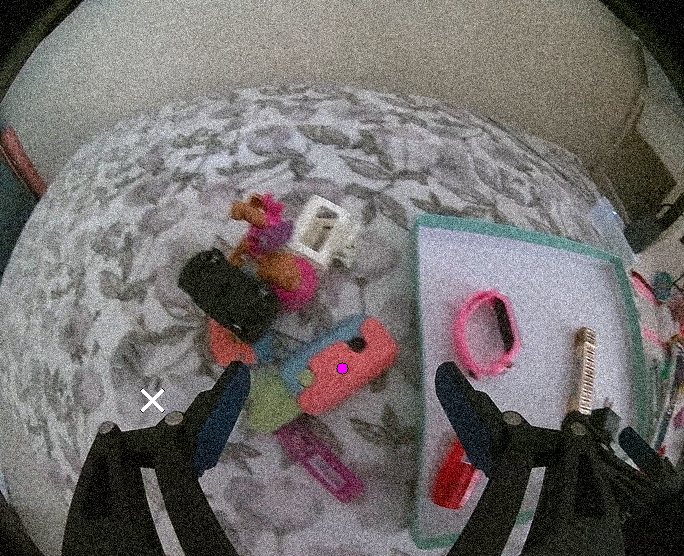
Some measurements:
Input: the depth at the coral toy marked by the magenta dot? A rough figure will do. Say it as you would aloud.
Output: Fifteen centimetres
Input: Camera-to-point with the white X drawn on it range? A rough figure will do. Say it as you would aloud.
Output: Fifteen centimetres
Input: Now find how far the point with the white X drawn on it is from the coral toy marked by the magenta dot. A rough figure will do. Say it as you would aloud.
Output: Fifteen centimetres
